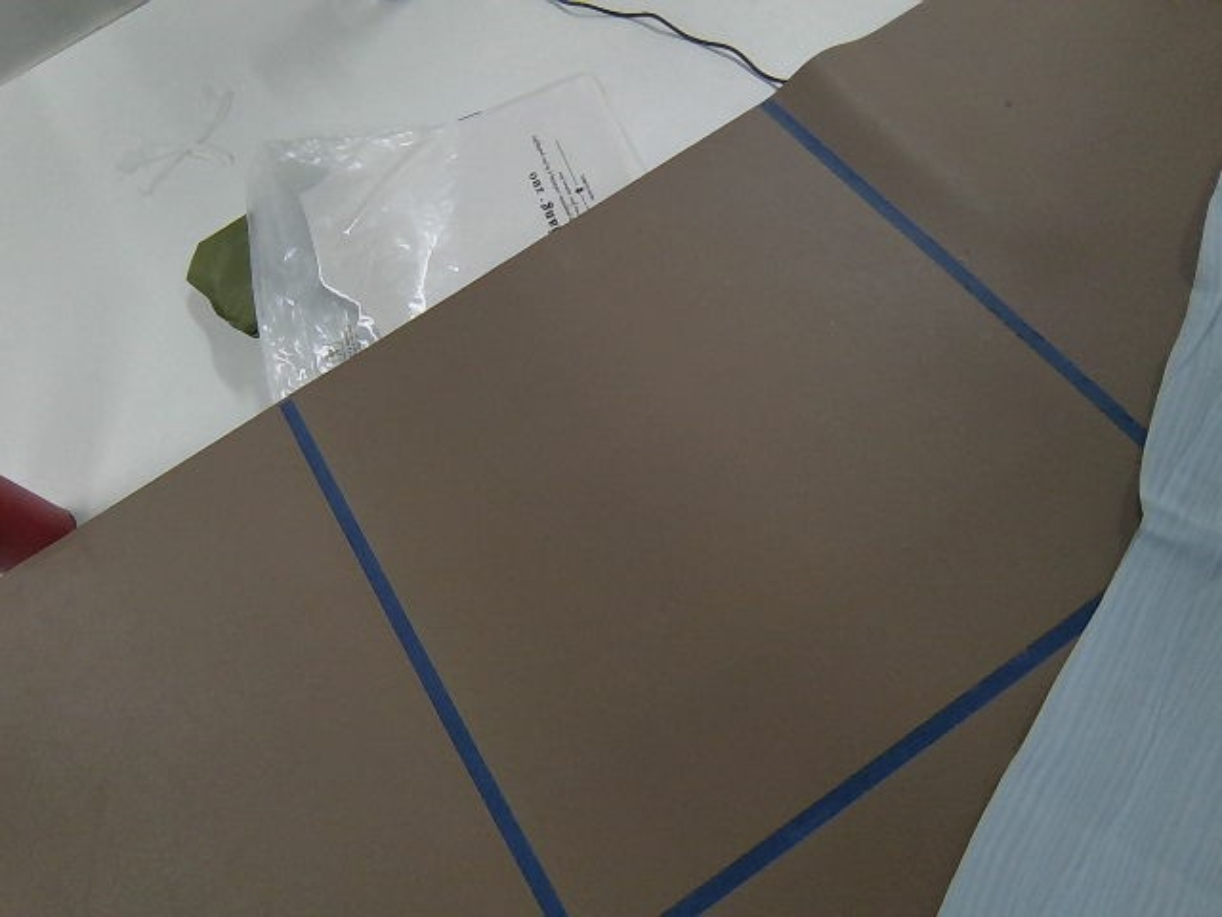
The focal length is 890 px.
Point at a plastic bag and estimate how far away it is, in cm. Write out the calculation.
Pixel: (371, 228)
Edges: (255, 283), (590, 78)
Size in the image = sqrt((590 - 255)**2 + (283 - 78)**2) = 393 px
Actual size ~ 35.9 cm
Distance = focal length * actual size / size in the image = 890 * 35.9 / 393 = 81.3 cm
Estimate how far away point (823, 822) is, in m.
0.435
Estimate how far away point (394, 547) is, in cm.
53.8
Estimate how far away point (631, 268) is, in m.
0.599
